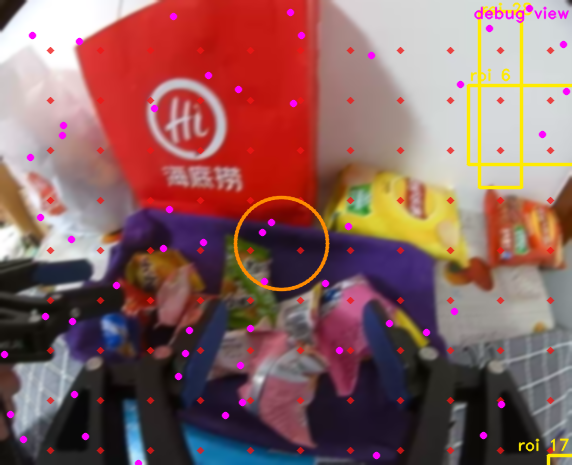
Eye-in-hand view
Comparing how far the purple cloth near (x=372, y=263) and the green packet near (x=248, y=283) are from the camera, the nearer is the green packet.
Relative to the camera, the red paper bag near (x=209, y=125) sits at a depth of 196 mm.
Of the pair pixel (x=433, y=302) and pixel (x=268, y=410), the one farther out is pixel (x=433, y=302).
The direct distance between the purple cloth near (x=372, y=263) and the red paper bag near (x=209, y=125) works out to 205 mm.
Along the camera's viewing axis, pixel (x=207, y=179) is 243 mm out.
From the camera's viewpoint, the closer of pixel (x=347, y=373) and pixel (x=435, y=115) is pixel (x=347, y=373).
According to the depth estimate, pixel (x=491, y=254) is 256 mm from the camera.
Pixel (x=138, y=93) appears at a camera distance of 173 mm.
